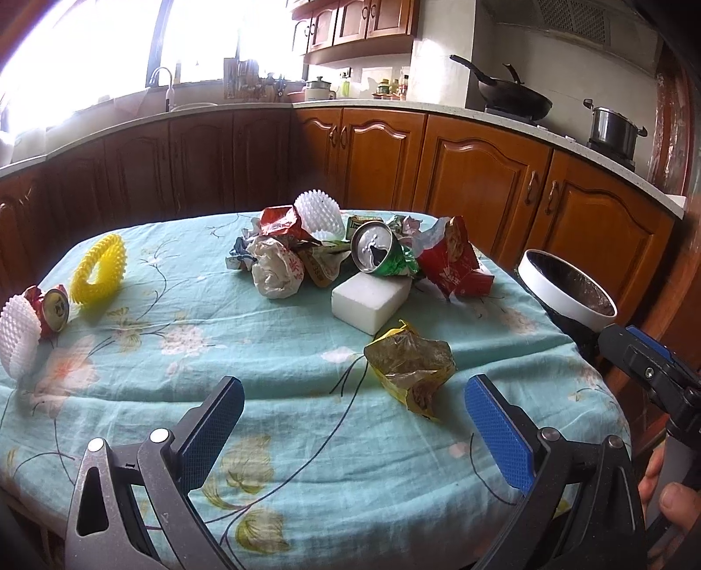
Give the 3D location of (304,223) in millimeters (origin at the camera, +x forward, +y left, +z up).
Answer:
(338, 64, 82)

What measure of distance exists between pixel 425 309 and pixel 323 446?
0.664 feet

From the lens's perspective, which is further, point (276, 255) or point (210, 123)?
point (210, 123)

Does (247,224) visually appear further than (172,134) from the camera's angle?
No

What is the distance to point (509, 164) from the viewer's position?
2.158ft

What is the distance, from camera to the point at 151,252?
370 millimetres

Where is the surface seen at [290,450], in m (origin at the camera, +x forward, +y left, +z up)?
(0.170, 0.047, -0.117)

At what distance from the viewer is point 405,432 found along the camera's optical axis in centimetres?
18.8

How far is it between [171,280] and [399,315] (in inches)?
11.90

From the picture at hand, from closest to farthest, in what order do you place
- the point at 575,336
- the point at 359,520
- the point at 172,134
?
the point at 359,520 < the point at 575,336 < the point at 172,134

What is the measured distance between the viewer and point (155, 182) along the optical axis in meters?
0.992

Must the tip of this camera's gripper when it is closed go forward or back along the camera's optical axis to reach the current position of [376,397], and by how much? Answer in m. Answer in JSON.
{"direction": "forward", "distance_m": 0.083}

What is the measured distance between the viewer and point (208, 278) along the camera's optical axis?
32.6cm

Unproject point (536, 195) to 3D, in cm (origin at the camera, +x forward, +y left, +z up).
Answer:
(62.8, -51.9, 26.5)

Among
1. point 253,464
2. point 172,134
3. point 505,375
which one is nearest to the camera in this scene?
point 253,464

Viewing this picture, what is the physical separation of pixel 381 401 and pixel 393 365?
3.6 centimetres

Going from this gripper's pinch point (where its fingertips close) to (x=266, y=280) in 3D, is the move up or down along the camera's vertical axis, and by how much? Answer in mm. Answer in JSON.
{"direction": "up", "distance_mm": 43}

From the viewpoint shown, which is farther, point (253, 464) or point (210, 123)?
point (210, 123)

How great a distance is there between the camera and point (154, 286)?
0.976 feet

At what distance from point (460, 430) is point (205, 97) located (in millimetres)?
1899

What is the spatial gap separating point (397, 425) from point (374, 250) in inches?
7.39

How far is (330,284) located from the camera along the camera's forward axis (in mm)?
337

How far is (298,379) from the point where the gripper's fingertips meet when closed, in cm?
10.8

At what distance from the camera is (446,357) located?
196 millimetres

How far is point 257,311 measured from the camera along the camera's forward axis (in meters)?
0.286

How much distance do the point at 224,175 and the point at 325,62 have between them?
1.334m

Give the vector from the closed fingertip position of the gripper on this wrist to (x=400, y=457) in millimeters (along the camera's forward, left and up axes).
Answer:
(40, -33, -88)
